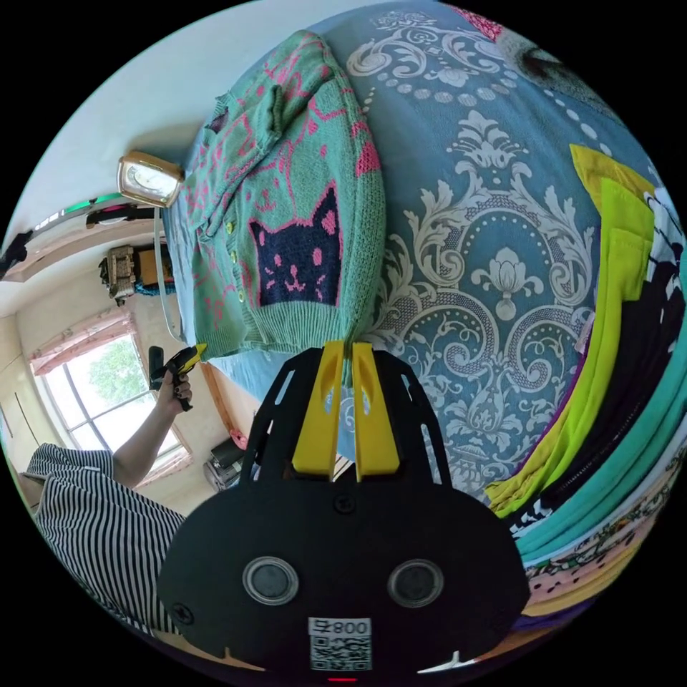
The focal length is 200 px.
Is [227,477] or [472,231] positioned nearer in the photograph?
[472,231]

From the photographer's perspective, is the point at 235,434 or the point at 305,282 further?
the point at 235,434

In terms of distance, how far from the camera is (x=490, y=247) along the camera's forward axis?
178 millimetres

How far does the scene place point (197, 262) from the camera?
61.5cm

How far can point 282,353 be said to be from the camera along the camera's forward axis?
0.496m

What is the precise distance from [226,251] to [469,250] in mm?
620

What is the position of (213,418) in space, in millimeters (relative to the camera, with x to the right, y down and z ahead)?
(-3319, 1738, 4189)

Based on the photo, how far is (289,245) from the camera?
0.343 m

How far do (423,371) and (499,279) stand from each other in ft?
0.543

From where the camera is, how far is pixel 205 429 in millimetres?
4040

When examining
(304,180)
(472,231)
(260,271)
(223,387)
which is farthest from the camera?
(223,387)

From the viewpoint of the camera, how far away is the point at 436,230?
0.680ft

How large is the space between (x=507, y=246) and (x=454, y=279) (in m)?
0.079

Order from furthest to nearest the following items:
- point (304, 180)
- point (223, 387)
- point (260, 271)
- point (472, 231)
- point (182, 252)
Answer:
point (223, 387) → point (182, 252) → point (260, 271) → point (304, 180) → point (472, 231)

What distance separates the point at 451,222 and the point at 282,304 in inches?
13.64

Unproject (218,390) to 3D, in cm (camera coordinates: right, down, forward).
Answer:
(-303.5, 99.0, 413.7)

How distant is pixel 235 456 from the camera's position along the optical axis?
4.276 metres

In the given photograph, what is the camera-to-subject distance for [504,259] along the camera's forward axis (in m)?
0.172

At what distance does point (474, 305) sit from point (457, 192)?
14.1cm

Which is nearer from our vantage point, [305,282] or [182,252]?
[305,282]

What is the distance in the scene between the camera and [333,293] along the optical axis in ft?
1.057

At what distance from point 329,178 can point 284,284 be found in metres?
0.218

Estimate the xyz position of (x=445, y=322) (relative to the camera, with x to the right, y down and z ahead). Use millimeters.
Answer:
(131, -34, 244)
